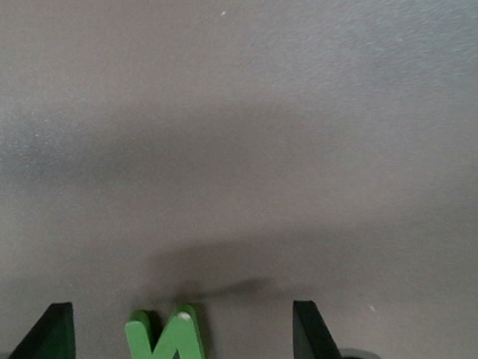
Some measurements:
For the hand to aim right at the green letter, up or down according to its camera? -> Down
